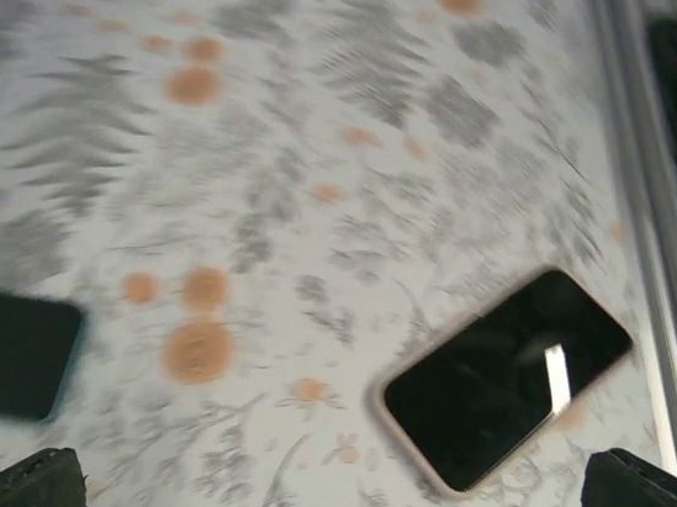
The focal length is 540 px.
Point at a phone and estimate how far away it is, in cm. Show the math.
Position in the image: (477, 390)
Endpoints: (455, 325), (543, 423)
Size in the image = √((543 − 455)² + (423 − 325)²) = 132 px
True size ≈ 7.1 cm
Distance = focal length × true size / size in the image = 540 × 7.1 / 132 = 29.0 cm
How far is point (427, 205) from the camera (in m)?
0.364
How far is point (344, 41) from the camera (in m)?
0.438
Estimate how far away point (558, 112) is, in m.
0.413
